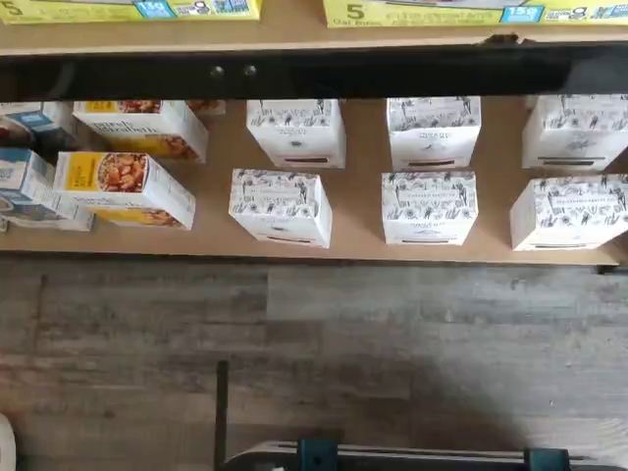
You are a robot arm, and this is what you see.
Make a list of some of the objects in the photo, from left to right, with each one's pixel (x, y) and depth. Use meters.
1. white yellow food box: [27, 197], 0.861 m
2. white yellow food box: [53, 126], 0.878 m
3. yellow oat bar box: [122, 188], 0.817 m
4. yellow oat bar box: [165, 130], 0.884 m
5. white yellow food box: [203, 109], 1.041 m
6. white yellow food box: [282, 207], 0.798 m
7. white yellow food box: [307, 132], 0.857 m
8. white yellow food box: [418, 207], 0.776 m
9. white yellow food box: [426, 132], 0.819 m
10. white yellow food box: [566, 131], 0.787 m
11. white yellow food box: [582, 211], 0.744 m

